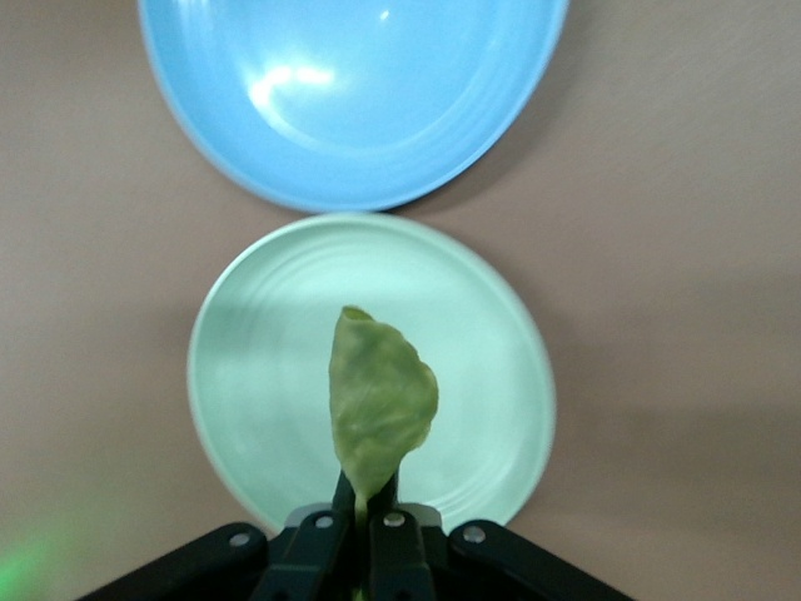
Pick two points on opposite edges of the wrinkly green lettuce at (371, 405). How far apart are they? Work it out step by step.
Actual size ~ 3.2 cm
Opposite edges: (330, 407), (436, 403)
Size in pixels = sqrt((436 - 330)**2 + (407 - 403)**2) = 106 px
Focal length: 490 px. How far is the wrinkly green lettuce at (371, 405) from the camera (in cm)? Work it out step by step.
Distance from the camera = focal length * actual size / size in pixels = 490 * 3.2 / 106 = 14.8 cm
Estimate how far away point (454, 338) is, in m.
0.25
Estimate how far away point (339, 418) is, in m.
0.14
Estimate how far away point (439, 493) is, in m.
0.27
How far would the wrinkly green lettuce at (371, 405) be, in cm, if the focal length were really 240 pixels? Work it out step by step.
Distance from the camera = focal length * actual size / size in pixels = 240 * 3.2 / 106 = 7.2 cm
